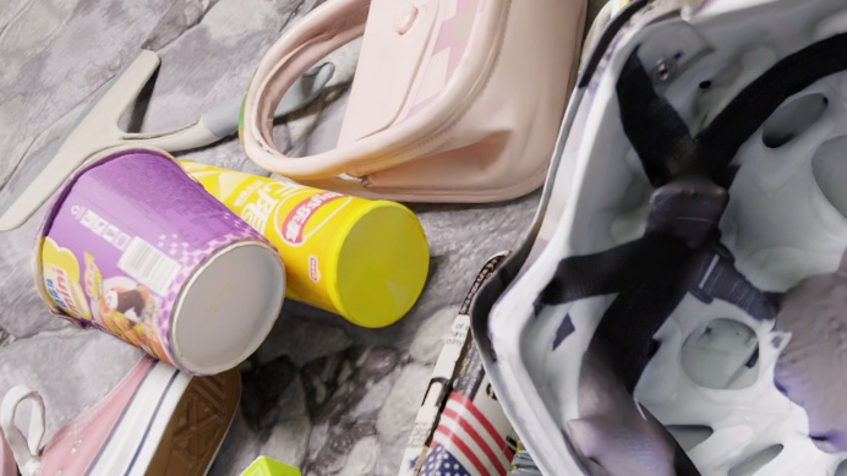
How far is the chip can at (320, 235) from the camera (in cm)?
69.2
